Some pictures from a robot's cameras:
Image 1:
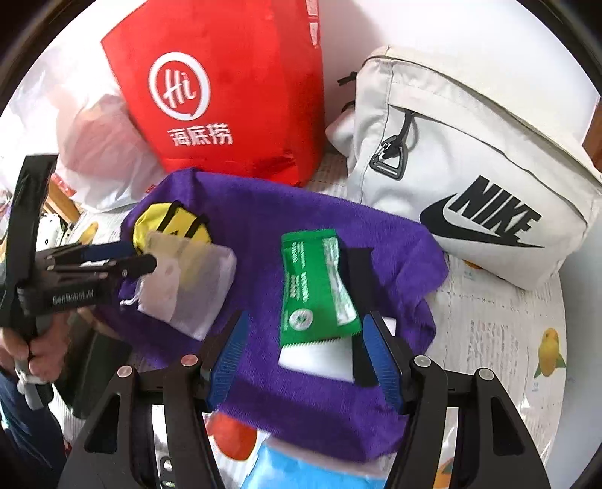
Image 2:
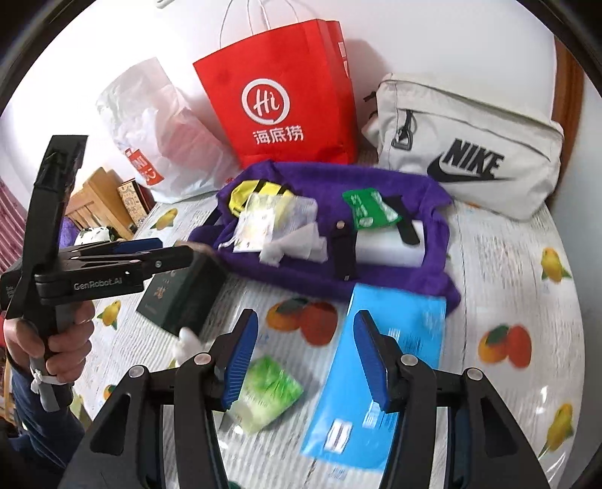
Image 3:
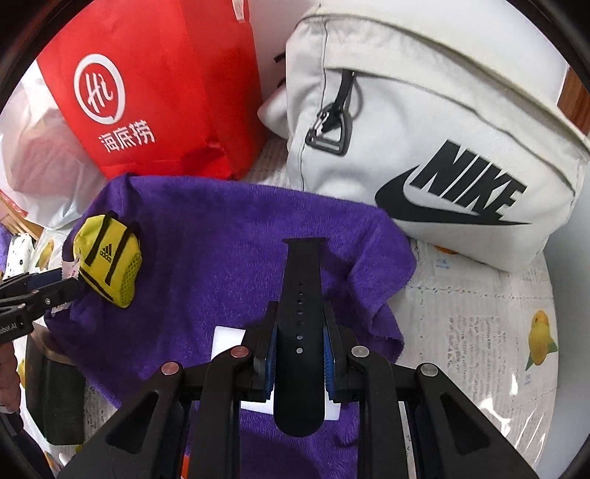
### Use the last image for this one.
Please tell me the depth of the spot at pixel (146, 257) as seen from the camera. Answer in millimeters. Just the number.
185

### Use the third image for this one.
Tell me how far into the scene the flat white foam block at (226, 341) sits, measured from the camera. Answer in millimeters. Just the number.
125

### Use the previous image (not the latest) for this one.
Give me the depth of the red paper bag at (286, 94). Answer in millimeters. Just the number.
284

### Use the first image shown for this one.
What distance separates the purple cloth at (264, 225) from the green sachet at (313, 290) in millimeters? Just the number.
105

